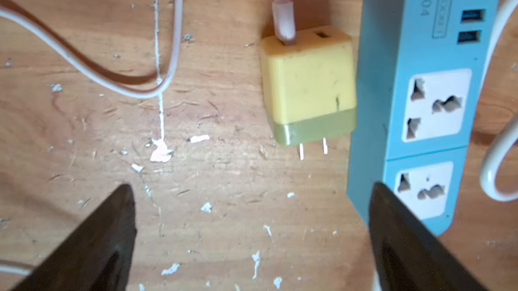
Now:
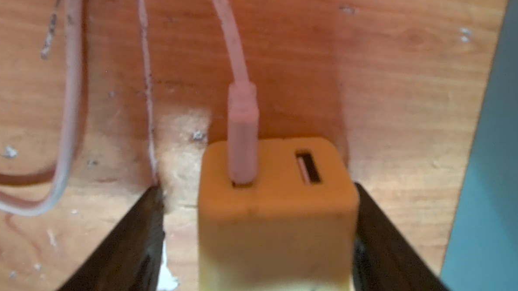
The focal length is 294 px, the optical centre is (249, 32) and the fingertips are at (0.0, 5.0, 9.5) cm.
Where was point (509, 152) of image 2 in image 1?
[373, 40]
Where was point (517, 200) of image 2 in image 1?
[377, 66]
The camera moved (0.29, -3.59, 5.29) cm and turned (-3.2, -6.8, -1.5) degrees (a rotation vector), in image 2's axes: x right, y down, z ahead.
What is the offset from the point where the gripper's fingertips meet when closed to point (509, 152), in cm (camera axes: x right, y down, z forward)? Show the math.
In image 1: (373, 40)
Lens distortion: small
Corrected for the turn = (373, 40) rotated by (3.2, 6.8, 1.5) degrees = (416, 27)
Shift in y = 27 - 152 = -125 px
Pixels from centre = 27 - 32 = -5 px
Depth = (focal length · move down - pixels from centre · move ahead) / shift = (294 · (-3.59) - (-5) · 5.29) / (-125) = (-1055.46 - (-26.45)) / (-125) = -1029.01 / (-125) = 8.2 cm
Right of the camera ≈ 7.3 cm
Down from the camera ≈ 3.2 cm
Offset = (right, down, depth) - fingertips = (7.3, 3.2, 8.2) - (0.0, 5.0, 9.5) = (7.3, -1.8, -1.3) cm
Would closing now pinch that exact spot? no
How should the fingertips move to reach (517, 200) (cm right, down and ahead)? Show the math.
In image 1: (377, 66)
Lens distortion: small
Corrected for the turn = (377, 66) rotated by (3.2, 6.8, 1.5) degrees = (419, 55)
Shift in y = 55 - 200 = -145 px
Pixels from centre = 55 - 32 = 23 px
Depth = (focal length · move down - pixels from centre · move ahead) / shift = (294 · (-3.59) - 23 · 5.29) / (-145) = (-1055.46 - 121.67) / (-145) = -1177.13 / (-145) = 8.1 cm
Right of the camera ≈ 7.5 cm
Down from the camera ≈ 4.4 cm
Offset = (right, down, depth) - fingertips = (7.5, 4.4, 8.1) - (0.0, 5.0, 9.5) = (7.5, -0.6, -1.4) cm
Would closing now pinch that exact spot? no
